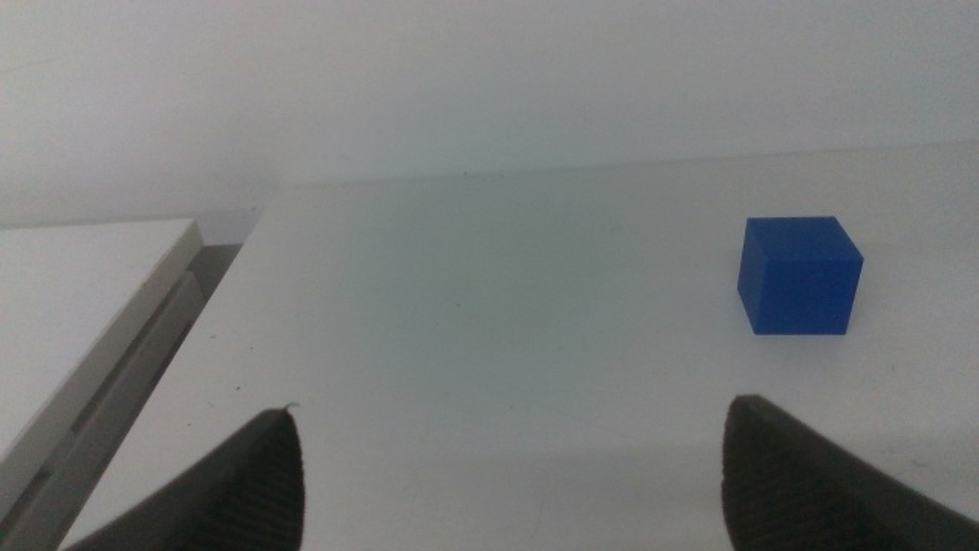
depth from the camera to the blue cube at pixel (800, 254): 15.1in
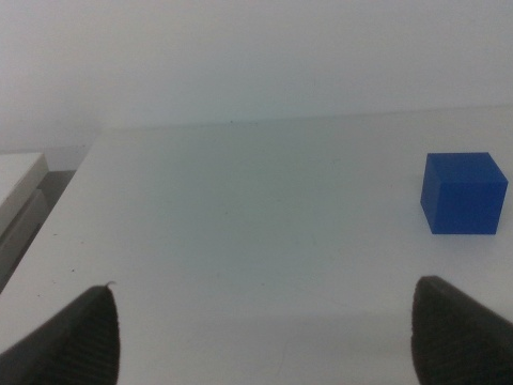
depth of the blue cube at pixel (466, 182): 15.0in
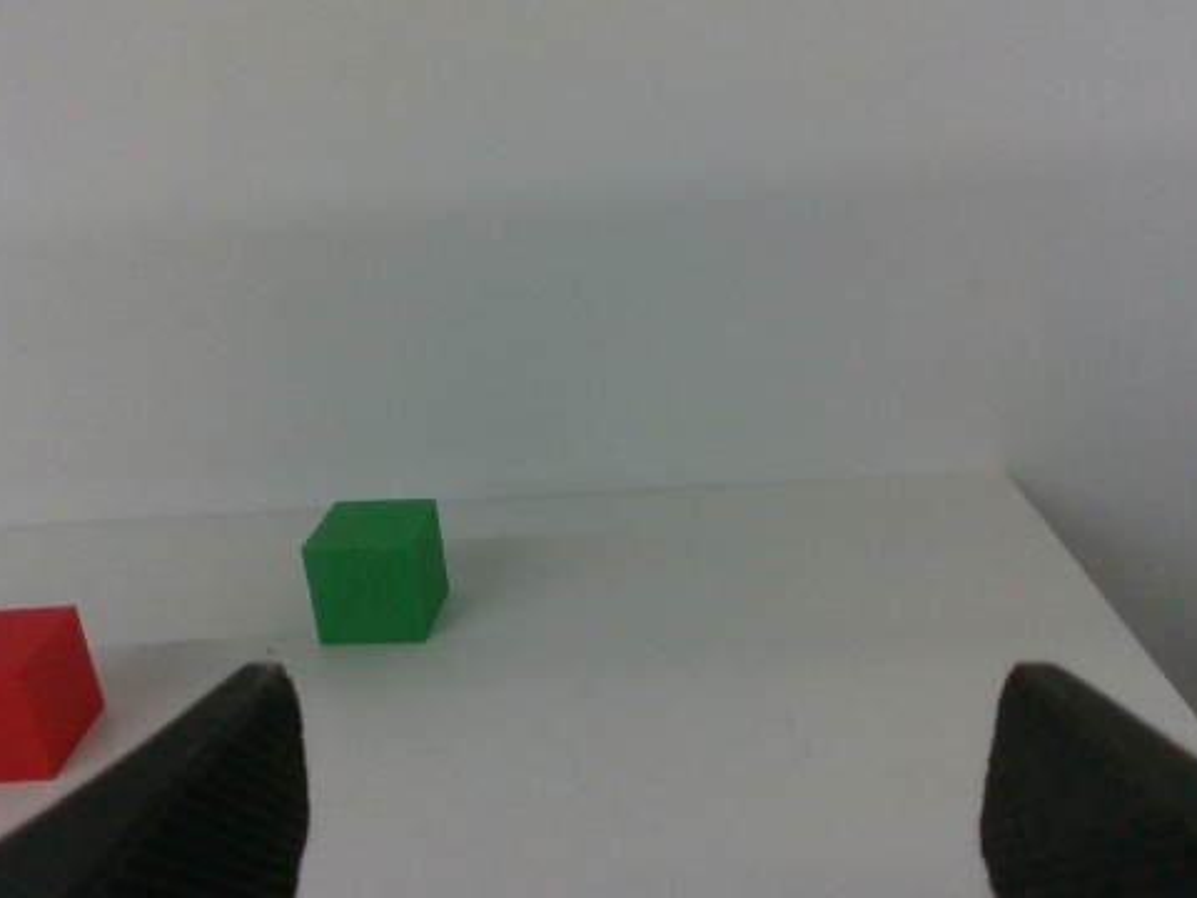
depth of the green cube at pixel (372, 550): 20.1in
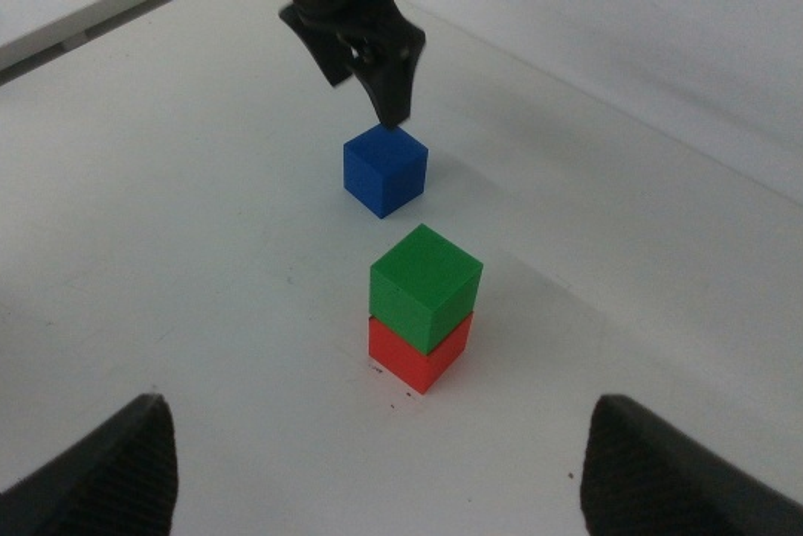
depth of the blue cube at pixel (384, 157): 21.7in
